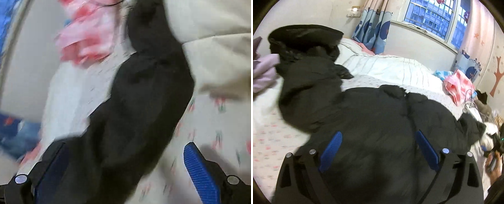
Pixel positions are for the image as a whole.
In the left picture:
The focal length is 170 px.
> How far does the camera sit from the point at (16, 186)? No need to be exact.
Estimated at 6 centimetres.
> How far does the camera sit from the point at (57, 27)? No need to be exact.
Estimated at 86 centimetres.
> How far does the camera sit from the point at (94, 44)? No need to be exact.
Estimated at 48 centimetres.
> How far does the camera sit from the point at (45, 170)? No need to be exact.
Estimated at 8 centimetres.
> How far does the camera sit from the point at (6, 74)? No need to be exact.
Estimated at 89 centimetres.
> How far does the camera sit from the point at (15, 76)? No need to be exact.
Estimated at 90 centimetres.
